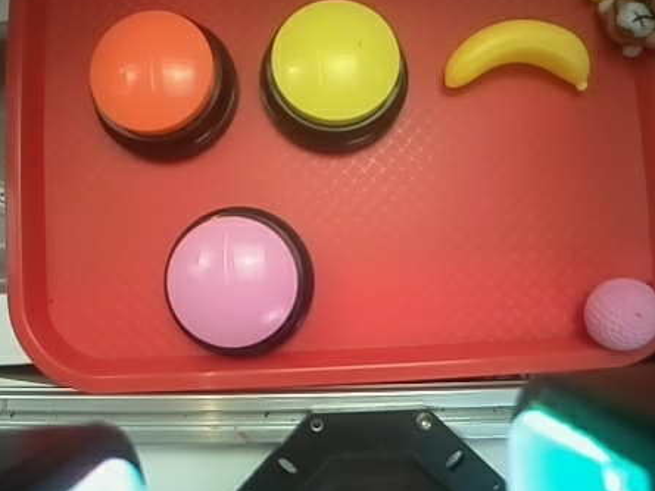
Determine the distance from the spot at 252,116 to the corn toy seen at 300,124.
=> not in this picture
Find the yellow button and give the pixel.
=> 334,72
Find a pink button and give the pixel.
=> 236,281
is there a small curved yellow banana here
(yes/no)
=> yes
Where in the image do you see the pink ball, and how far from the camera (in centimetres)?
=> 620,312, 26.4 cm
